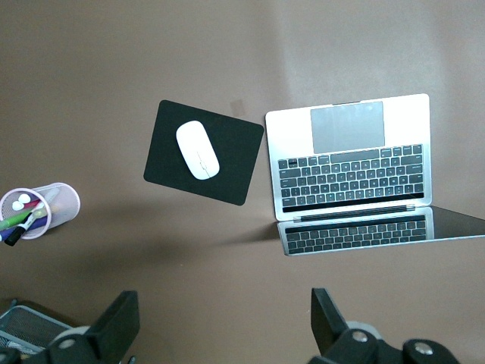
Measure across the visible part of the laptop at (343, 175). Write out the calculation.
True size ≈ 30.1 cm
Edges: (272, 184), (430, 166)
Size in pixels = √((430 - 272)² + (184 - 166)²) = 159 px
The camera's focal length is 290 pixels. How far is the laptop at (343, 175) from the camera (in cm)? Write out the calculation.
Distance = focal length × true size / size in pixels = 290 × 30.1 / 159 = 54.9 cm
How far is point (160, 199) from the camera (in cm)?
58.4
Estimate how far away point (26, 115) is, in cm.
57.1
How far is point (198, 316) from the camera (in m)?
0.615
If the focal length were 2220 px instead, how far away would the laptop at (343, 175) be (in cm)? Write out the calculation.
Distance = focal length × true size / size in pixels = 2220 × 30.1 / 159 = 420.3 cm
